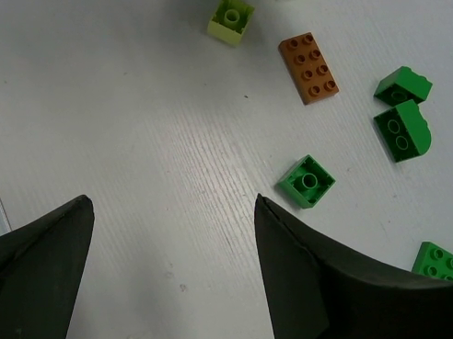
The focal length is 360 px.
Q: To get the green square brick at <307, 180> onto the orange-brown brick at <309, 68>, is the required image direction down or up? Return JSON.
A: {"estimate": "up"}
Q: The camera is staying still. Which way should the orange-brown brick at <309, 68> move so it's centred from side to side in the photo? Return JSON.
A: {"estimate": "left"}
